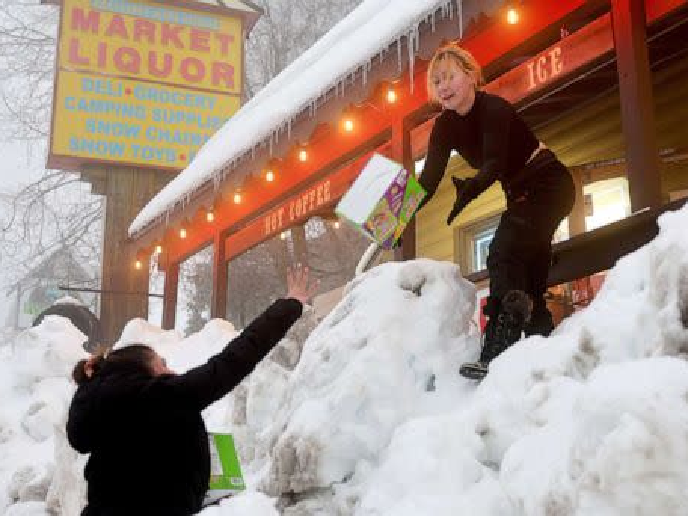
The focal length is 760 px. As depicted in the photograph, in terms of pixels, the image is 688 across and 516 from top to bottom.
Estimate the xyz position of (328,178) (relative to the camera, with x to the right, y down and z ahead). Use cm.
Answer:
(-20, -101, 976)

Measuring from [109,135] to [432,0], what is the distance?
10.3 metres

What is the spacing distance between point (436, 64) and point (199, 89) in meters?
12.6

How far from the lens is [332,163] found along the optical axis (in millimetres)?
9305

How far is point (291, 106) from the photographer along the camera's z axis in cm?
769

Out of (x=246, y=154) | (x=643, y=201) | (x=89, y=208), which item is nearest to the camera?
(x=643, y=201)

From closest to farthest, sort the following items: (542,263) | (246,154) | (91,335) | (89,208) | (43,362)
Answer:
(542,263)
(246,154)
(43,362)
(91,335)
(89,208)

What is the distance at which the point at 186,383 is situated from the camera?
2579mm

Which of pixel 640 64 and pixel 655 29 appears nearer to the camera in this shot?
pixel 640 64

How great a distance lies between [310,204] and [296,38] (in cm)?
1217

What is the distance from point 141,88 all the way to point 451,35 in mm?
10611

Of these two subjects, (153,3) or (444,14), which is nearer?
(444,14)

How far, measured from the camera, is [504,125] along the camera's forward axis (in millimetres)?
3594

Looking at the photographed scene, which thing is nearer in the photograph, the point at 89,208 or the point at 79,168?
the point at 79,168

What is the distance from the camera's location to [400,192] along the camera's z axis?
12.1 feet

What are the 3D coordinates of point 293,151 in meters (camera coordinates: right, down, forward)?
(-0.52, -1.10, 7.92)

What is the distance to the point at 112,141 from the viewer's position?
1472 cm

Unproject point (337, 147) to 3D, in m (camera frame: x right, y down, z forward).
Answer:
(-0.08, -1.33, 9.15)

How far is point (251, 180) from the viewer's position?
29.8ft

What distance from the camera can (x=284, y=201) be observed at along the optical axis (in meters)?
10.7

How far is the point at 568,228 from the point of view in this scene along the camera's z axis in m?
8.19

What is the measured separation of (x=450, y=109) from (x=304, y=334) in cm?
316

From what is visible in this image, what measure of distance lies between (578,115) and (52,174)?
16.7 meters
